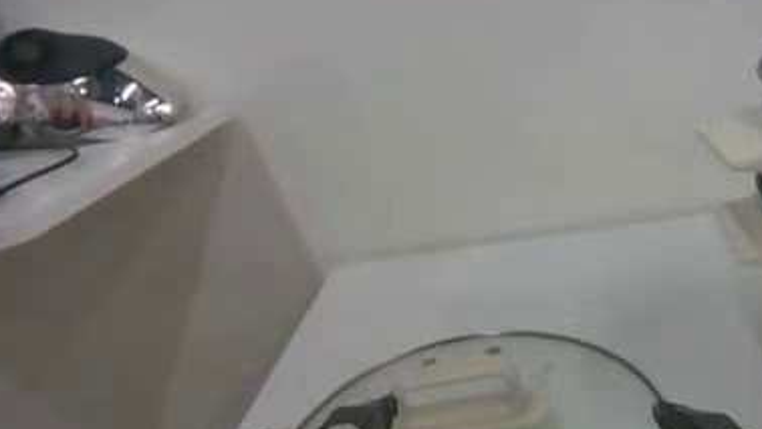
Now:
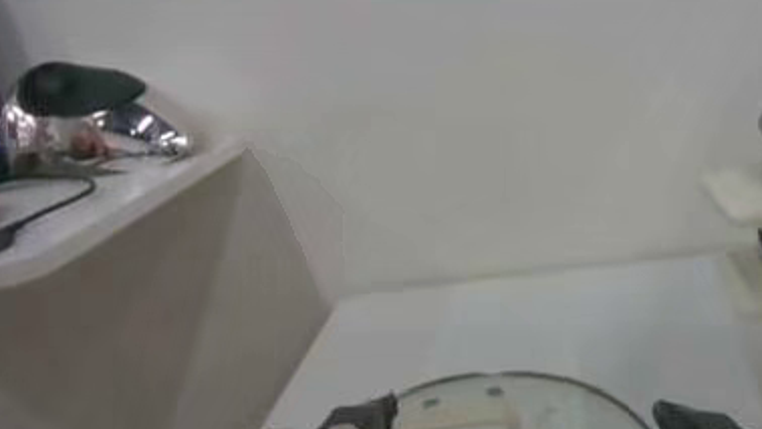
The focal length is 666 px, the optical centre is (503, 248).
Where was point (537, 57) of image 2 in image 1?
[527, 15]
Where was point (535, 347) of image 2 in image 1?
[531, 308]
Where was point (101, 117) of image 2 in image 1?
[83, 85]
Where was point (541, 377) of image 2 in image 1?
[538, 336]
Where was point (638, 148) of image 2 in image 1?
[630, 107]
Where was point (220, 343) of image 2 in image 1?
[213, 315]
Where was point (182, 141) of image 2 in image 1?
[167, 109]
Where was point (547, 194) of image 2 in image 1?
[539, 156]
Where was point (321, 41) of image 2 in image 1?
[306, 3]
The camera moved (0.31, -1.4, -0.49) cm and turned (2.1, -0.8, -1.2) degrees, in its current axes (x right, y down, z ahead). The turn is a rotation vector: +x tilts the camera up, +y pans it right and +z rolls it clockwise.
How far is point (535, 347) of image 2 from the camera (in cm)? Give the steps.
In image 1: (531, 308)
Lens distortion: small
With the camera's turn undone = (531, 308) rotated by (-2.1, 0.8, 1.2) degrees = (539, 333)
Shift in y = 333 - 347 = -14 px
Pixels from centre = 333 - 248 = 85 px
Depth = (focal length * move down - pixels from centre * move ahead) / shift = (666 * (-1.4) - 85 * (-0.49)) / (-14) = (-932.4 - (-41.65)) / (-14) = -890.75 / (-14) = 63.6 cm
